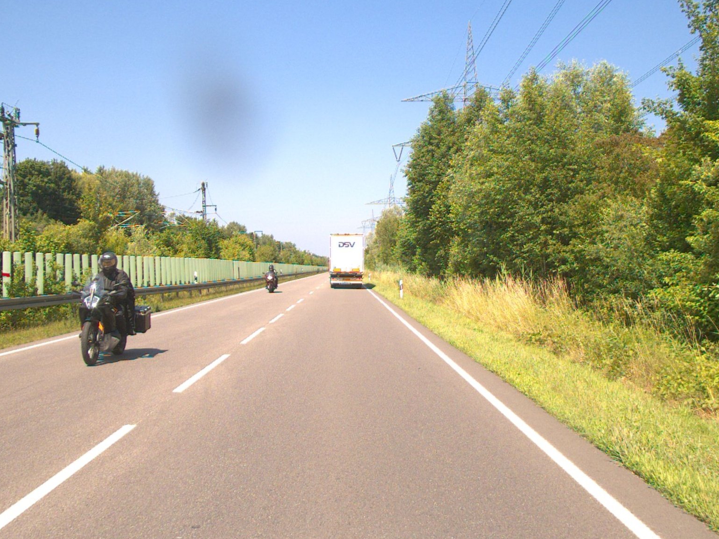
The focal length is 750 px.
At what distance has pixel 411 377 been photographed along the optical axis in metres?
10.7

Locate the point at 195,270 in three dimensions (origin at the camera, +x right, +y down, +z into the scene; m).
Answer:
(-8.26, 0.06, 38.00)

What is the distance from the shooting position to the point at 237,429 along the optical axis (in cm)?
719

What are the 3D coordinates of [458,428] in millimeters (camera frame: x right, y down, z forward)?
(966, 1482, 7347)

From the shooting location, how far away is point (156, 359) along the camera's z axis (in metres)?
12.7

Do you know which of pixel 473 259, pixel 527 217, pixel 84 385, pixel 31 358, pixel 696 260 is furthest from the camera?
pixel 473 259

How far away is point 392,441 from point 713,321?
8786mm

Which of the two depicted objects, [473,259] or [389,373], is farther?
[473,259]

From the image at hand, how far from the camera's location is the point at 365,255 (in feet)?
182

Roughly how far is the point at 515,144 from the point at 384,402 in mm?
19562

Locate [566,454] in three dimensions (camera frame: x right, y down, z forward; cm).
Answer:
(175, 149, 640)

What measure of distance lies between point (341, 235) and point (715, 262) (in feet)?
143

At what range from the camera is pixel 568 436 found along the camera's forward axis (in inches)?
276

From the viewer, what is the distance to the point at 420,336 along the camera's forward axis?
17.4m

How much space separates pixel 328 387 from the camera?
32.0 ft

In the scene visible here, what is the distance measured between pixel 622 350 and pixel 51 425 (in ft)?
27.7

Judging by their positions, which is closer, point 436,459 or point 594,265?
point 436,459

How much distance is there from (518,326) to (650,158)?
628cm

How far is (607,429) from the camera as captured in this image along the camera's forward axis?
6944 mm

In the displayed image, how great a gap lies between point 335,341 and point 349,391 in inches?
254

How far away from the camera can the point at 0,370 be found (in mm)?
11375

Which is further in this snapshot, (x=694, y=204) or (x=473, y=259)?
(x=473, y=259)

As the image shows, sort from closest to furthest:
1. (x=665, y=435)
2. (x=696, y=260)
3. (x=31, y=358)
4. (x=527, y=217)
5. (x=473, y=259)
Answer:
(x=665, y=435), (x=31, y=358), (x=696, y=260), (x=527, y=217), (x=473, y=259)
